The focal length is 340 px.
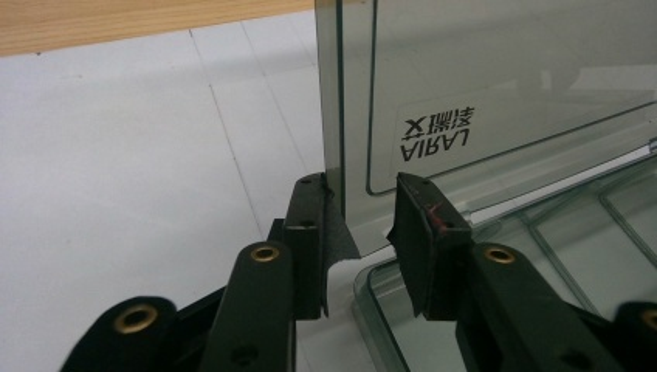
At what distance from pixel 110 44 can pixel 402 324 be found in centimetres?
21.5

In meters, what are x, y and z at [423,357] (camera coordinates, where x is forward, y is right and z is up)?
(0.127, 0.037, -0.065)

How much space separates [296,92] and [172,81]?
68mm

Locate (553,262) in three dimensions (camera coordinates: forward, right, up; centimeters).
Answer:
(15.2, 10.3, -3.5)

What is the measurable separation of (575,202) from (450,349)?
0.104 metres

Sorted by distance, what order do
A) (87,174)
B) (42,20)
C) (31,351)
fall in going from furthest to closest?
(42,20)
(87,174)
(31,351)

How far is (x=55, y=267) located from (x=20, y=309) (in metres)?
0.016

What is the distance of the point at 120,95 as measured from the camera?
17.4 centimetres

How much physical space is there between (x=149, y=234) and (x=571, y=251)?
189 millimetres

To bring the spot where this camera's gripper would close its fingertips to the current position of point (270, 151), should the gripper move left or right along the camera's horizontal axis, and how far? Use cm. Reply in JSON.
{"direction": "left", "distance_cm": 3.9}

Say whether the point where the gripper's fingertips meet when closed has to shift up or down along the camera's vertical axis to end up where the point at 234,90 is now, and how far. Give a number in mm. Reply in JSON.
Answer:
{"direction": "up", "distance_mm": 59}

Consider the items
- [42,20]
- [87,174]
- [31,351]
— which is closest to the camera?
[31,351]

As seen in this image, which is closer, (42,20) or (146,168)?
(146,168)

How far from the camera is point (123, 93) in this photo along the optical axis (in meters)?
0.175

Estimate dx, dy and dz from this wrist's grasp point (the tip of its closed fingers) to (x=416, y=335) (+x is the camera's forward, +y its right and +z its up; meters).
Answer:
(0.017, 0.024, -0.052)

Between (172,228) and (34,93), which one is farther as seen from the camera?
(34,93)

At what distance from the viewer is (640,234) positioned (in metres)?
0.164

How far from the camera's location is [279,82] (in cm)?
19.0

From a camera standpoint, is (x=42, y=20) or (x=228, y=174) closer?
(x=228, y=174)

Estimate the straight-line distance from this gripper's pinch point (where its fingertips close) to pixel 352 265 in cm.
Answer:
3.4

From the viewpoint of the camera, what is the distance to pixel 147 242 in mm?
138

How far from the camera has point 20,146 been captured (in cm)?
15.4

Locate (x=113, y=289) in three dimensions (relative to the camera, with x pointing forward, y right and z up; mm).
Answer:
(127, -82, -40)

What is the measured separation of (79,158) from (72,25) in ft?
0.396

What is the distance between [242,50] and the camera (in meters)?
0.201

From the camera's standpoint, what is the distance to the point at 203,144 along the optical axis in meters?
0.165

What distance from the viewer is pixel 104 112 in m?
0.168
